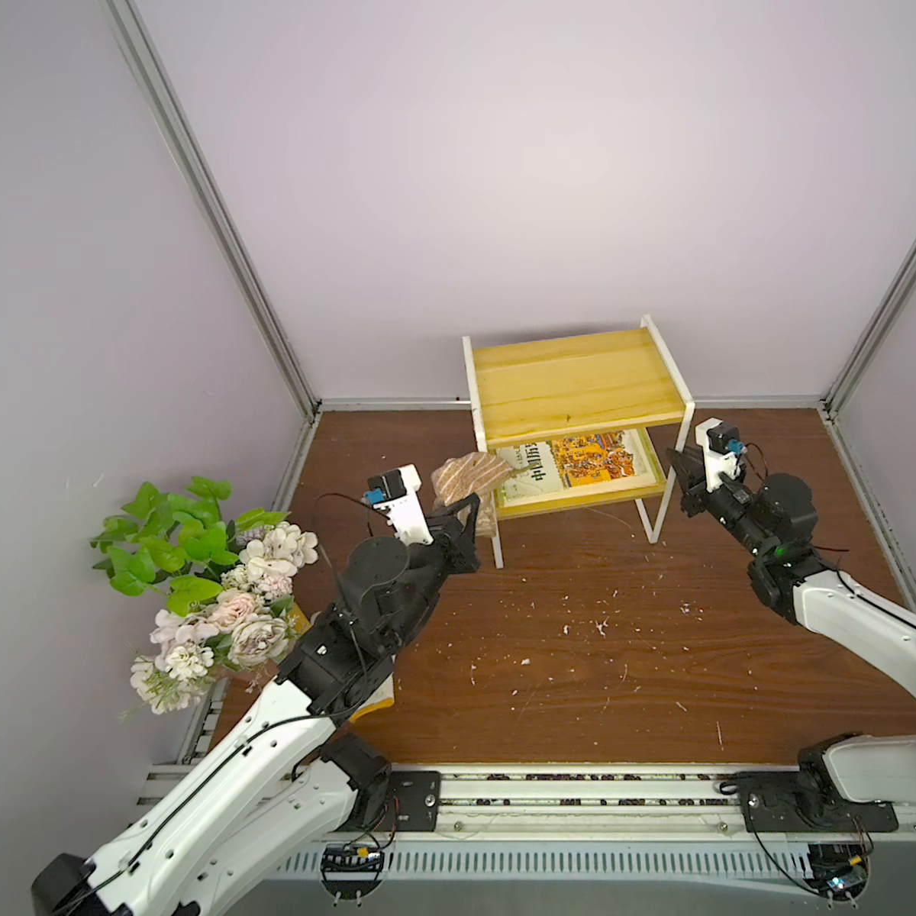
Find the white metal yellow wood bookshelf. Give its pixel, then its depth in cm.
(579, 420), 75.3 cm
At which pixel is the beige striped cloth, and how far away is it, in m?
(458, 478), 0.678 m
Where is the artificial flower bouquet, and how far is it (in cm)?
(227, 578), 64.2 cm
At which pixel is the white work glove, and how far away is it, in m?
(383, 697), 0.839 m
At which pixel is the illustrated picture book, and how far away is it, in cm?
(613, 459), 91.6 cm
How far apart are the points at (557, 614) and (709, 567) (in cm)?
28.4
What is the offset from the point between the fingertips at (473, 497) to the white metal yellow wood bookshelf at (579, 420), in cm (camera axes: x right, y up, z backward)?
13.9, 10.0, -4.8
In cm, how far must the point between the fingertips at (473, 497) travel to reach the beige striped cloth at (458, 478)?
4.0
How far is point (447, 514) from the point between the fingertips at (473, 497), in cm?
7.2
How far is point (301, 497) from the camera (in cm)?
110.3
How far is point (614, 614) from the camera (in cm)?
92.4
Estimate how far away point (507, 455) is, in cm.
91.2
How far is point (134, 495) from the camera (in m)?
0.684
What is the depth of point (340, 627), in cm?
57.0
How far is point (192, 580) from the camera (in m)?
0.603
